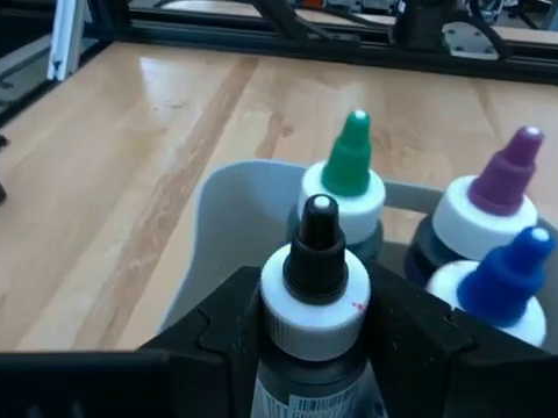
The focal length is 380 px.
Input: Which is more close to camera, the spot at x=356, y=172 or the black-tipped food coloring bottle near x=316, y=289?
Output: the black-tipped food coloring bottle near x=316, y=289
Input: How far from the camera would you say the spot at x=19, y=269 is in centimeters?
Output: approximately 21.2 cm
Input: Now determine: the spot at x=358, y=155 or the spot at x=45, y=136, which is farther from the camera?
Output: the spot at x=45, y=136
Input: Work out how far the spot at x=70, y=319 is from the camera's viewpoint. Use centimeters.
Output: approximately 19.1 cm
Input: depth from camera for the spot at x=333, y=354
Use centimeters.
Output: approximately 8.7 cm
Input: Find the distance between the spot at x=480, y=105 and the camera. Use centimeters.
Output: approximately 37.0 cm
